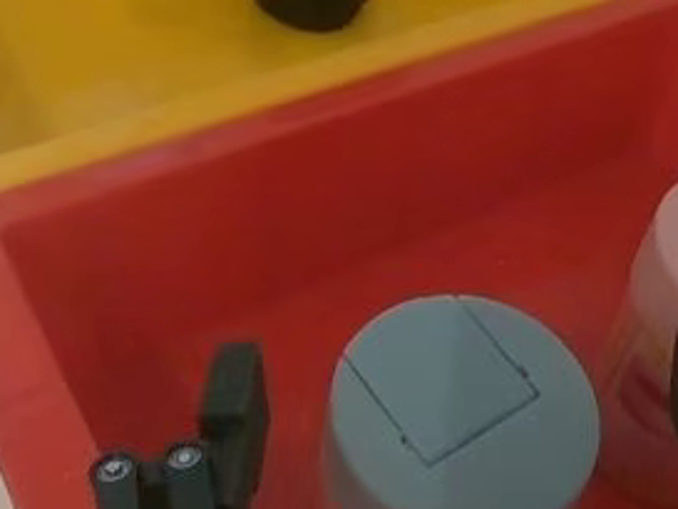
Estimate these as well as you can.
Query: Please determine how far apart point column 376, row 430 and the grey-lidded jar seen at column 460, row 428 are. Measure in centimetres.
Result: 1.5
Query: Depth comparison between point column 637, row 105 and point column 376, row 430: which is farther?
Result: point column 637, row 105
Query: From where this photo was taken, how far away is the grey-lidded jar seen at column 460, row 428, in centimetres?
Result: 18.1
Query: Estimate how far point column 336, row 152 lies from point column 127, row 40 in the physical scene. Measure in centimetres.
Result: 14.4
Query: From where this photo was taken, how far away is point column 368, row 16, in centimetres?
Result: 39.6
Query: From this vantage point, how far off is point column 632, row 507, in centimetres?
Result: 26.2
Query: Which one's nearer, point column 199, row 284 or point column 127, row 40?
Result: point column 199, row 284
